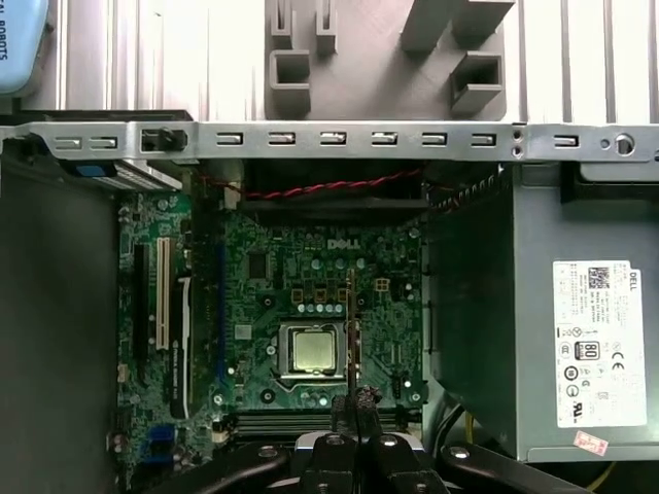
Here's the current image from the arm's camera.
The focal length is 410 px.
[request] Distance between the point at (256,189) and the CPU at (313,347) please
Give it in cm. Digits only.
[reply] 16.9
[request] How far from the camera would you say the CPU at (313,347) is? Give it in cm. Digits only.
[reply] 32.2
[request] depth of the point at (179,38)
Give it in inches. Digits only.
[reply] 13.7
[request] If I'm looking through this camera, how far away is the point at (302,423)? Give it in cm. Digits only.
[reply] 32.5
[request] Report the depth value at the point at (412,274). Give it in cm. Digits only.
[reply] 33.1
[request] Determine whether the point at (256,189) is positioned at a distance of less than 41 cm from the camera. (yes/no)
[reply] yes
